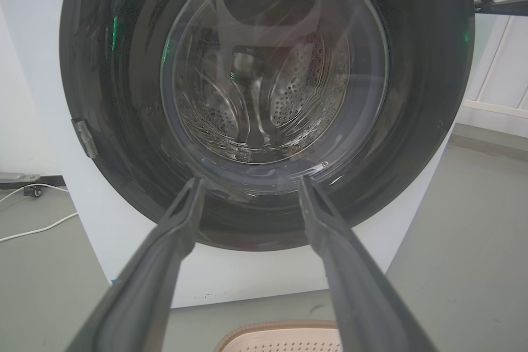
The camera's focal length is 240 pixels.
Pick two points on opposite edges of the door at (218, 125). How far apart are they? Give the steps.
True size ≈ 48.9 cm
Edge pixels: (74, 125), (451, 125)
Size in pixels = 451 − 74 = 377 px
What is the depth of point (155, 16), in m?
0.26
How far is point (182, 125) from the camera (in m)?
0.35
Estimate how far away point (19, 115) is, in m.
0.81
